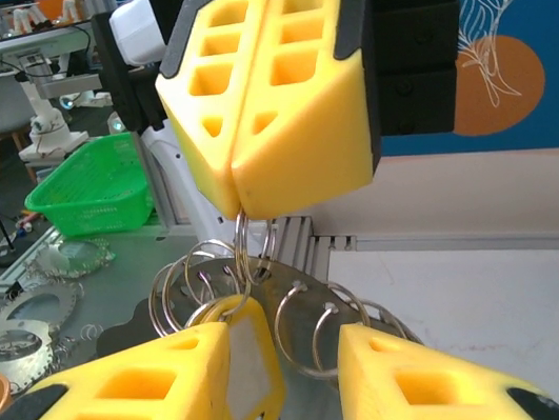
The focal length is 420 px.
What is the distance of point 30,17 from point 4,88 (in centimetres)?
86.1

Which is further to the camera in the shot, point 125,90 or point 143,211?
point 143,211

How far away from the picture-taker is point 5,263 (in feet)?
7.460

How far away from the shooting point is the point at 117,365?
0.234ft

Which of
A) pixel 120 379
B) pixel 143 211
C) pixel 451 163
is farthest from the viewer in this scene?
pixel 143 211

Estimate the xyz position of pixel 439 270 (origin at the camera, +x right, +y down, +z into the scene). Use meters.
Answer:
(0.253, 0.095, 0.658)

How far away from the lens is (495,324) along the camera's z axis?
556mm

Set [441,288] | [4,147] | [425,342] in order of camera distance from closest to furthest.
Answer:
[425,342] < [441,288] < [4,147]

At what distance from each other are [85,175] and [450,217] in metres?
0.856

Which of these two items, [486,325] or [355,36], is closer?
[355,36]

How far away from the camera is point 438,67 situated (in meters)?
0.135

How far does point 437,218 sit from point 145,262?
0.555 metres

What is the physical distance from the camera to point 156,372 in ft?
0.238

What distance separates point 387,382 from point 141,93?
16.92 inches

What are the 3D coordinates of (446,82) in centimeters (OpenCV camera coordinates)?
(5.6, -4.2, 13.6)

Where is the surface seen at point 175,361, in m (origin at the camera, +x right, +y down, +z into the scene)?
(-0.018, 0.026, 0.073)

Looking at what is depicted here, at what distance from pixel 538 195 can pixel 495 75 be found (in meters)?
0.246

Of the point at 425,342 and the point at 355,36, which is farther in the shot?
the point at 425,342

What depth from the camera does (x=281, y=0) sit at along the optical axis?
0.339 feet

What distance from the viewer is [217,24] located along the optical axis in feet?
0.357

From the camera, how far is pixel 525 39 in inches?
23.09

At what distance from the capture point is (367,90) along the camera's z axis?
0.091 meters

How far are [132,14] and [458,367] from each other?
1.279ft
